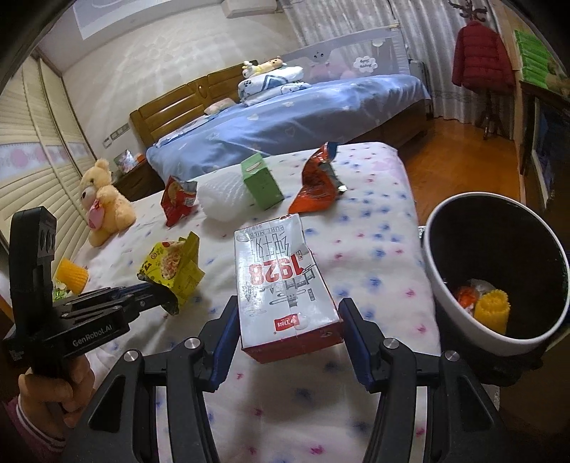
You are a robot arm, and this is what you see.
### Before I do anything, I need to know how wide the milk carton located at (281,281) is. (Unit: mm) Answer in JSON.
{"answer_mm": 44}

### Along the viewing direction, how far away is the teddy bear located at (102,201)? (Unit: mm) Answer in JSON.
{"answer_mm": 385}

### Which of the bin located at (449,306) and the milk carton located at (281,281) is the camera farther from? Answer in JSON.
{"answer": "bin"}

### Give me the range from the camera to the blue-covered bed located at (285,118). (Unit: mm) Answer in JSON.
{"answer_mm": 653}

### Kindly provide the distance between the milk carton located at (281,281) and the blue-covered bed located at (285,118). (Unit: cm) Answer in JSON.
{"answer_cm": 70}

